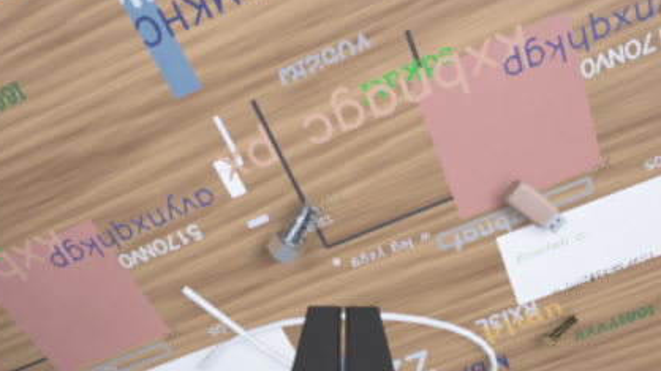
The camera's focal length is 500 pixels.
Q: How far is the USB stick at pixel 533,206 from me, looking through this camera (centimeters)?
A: Roughly 30.2 cm from the viewpoint.
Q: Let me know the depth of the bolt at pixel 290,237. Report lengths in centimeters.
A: The camera is 30.2 cm from the bolt at pixel 290,237.
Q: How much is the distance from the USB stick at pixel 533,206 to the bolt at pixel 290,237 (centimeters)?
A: It's about 14.9 cm.
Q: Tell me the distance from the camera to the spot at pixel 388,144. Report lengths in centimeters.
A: 29.6 cm, roughly.
